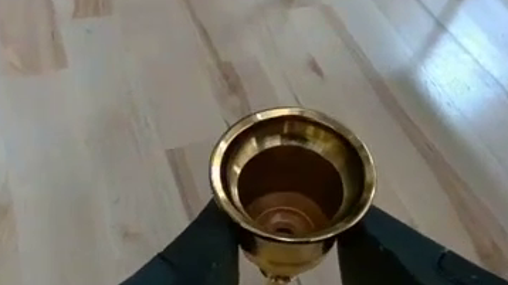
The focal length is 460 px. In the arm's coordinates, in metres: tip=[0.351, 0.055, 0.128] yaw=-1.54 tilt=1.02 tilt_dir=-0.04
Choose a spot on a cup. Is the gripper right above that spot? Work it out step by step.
Cup: pixel (287, 260)
Where the gripper would land: (295, 220)
Offset right in the picture ≈ -0.004 m
Offset up in the picture ≈ -0.014 m
Picture right, in the arm's axes = (cos(yaw), sin(yaw)) = (cos(-1.54), sin(-1.54)) = (0.031, -1.000)
Picture up, in the arm's axes = (-sin(yaw), cos(yaw)) = (1.000, 0.031)
Move = offset right × picture right + offset up × picture up = -0.004 × (0.031, -1.000) + (-0.014) × (1.000, 0.031) = (-0.014, 0.004) m
Target = tip + move = (0.351, 0.055) + (-0.014, 0.004) = (0.337, 0.059) m
Length of the move = √((-0.014)² + 0.004²) = 0.015 m
Lined up (within 0.02 m)? 0.015 < 0.02, so yes
